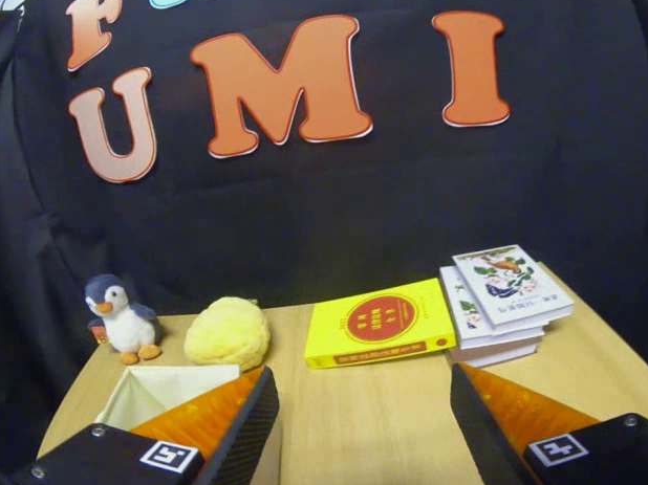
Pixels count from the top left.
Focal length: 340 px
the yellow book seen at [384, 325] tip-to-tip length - 26.2 centimeters
